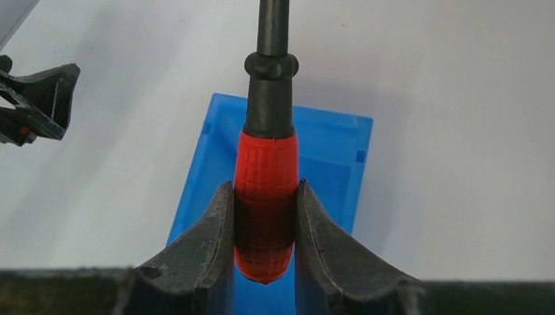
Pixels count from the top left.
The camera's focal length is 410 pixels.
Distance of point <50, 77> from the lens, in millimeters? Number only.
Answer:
392
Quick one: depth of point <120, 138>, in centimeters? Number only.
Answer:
51.5
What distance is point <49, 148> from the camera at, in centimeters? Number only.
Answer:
52.4
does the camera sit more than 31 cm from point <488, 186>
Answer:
yes
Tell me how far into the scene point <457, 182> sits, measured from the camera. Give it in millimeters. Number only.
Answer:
435
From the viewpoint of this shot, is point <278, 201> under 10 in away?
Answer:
yes
